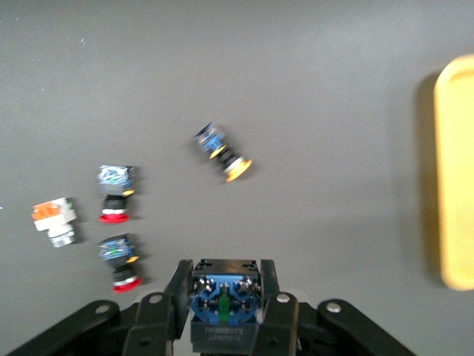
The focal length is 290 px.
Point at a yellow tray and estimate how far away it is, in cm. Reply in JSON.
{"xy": [455, 84], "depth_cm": 40.4}
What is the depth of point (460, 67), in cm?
37.5
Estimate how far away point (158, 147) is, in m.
0.401
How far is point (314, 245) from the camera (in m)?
0.433
